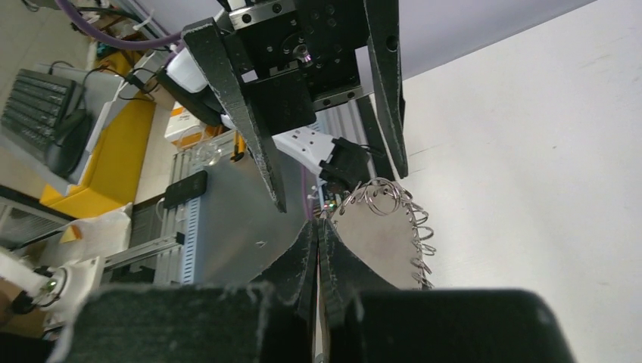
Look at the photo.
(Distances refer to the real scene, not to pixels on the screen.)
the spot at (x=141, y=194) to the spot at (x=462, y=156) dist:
230 cm
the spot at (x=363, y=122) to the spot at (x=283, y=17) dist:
56 cm
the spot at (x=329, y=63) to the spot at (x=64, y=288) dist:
89 cm
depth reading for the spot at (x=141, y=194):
231 cm
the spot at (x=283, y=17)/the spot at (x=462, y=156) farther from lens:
the spot at (x=462, y=156)
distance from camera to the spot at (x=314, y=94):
26 cm
